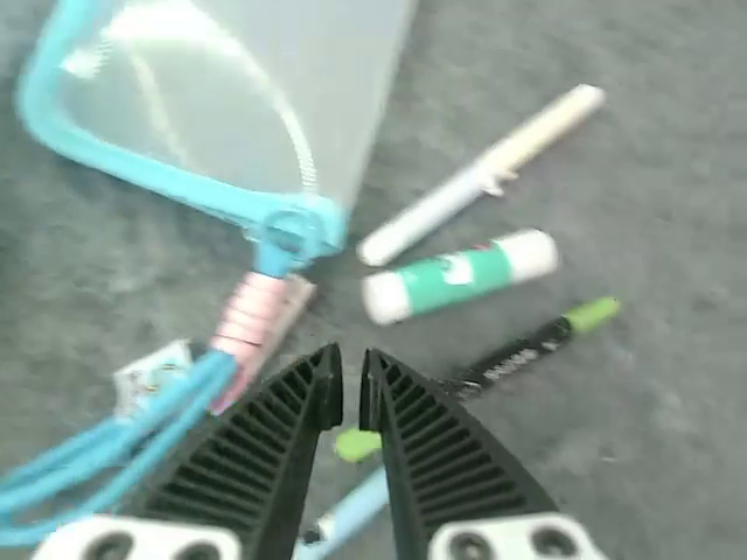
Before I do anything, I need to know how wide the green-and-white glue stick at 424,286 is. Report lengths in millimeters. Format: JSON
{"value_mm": 20}
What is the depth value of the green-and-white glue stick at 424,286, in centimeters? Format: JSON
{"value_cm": 20.8}
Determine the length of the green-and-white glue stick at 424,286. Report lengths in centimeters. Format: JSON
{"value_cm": 8.7}
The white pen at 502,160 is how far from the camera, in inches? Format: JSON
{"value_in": 9.3}
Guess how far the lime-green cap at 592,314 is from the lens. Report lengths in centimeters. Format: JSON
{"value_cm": 23.3}
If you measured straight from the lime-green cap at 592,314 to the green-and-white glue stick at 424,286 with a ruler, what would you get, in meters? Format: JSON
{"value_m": 0.081}
